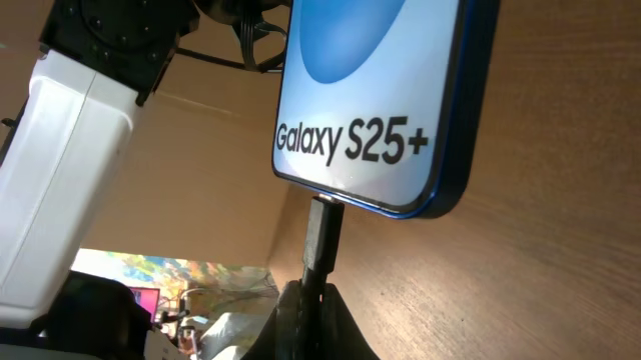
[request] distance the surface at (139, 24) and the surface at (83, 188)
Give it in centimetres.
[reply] 10.9 cm
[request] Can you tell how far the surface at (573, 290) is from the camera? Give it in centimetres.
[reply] 25.9 cm
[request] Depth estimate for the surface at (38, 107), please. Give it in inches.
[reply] 7.3 in
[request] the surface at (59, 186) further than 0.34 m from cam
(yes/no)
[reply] no
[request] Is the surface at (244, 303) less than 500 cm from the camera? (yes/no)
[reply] yes
